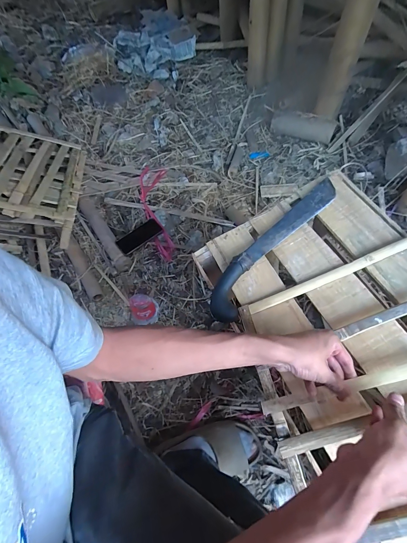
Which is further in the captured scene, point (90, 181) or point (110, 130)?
point (110, 130)

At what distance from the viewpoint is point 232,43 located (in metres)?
1.396

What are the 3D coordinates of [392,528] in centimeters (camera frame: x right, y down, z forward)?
(23.7, 32.3, 34.2)

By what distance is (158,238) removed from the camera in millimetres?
947

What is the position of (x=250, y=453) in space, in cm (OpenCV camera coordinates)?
(11.3, 43.9, 65.5)

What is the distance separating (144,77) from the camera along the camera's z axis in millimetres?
1469

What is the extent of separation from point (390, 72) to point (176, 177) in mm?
1080

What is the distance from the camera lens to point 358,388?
1.291 ft

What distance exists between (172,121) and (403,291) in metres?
1.200

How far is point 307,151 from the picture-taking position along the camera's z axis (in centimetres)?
111.0

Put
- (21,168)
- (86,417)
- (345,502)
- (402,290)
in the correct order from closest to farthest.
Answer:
(345,502) < (86,417) < (402,290) < (21,168)

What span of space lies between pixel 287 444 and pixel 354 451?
127 millimetres

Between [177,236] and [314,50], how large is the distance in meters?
1.075

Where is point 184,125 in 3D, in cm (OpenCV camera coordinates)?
(-9.0, -67.6, 126.0)

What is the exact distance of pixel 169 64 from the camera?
1.482m

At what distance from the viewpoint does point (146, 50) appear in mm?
1478

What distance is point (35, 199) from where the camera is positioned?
0.831 metres

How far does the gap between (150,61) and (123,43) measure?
22.3cm

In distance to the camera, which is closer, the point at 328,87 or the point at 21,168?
the point at 21,168

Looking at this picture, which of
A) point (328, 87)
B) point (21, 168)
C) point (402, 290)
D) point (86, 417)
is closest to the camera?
point (86, 417)

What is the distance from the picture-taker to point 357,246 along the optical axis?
507mm

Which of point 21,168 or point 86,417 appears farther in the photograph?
point 21,168

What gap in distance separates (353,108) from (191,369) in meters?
1.370
